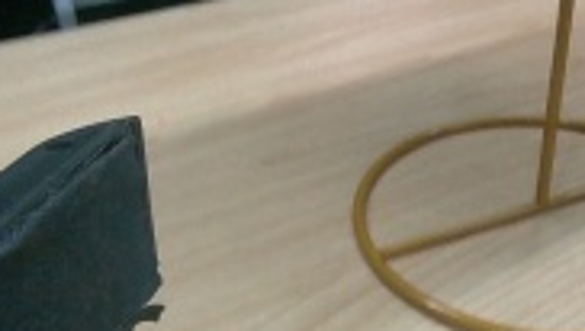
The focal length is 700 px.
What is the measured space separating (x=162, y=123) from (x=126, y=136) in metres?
0.30

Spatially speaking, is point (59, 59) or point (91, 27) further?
point (91, 27)

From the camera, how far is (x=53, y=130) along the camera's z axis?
1.285 ft

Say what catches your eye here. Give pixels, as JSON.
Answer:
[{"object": "gold wire stand", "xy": [551, 226]}]

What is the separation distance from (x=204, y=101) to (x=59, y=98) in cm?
8.5

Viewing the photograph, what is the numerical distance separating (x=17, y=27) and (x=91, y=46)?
1540 mm

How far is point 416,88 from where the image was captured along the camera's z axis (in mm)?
397

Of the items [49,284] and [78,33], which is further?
[78,33]

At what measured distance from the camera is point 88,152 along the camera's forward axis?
8.6cm

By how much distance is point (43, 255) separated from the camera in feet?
0.24

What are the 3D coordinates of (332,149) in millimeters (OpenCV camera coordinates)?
(21, -8, 346)

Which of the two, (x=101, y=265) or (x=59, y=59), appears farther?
(x=59, y=59)

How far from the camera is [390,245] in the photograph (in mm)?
273

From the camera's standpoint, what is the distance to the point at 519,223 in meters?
0.28

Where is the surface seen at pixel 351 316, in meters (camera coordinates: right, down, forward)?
(0.021, 0.052, 0.246)

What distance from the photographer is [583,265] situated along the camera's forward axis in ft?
0.83

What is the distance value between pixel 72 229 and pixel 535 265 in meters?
0.21

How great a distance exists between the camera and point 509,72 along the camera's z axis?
407 mm
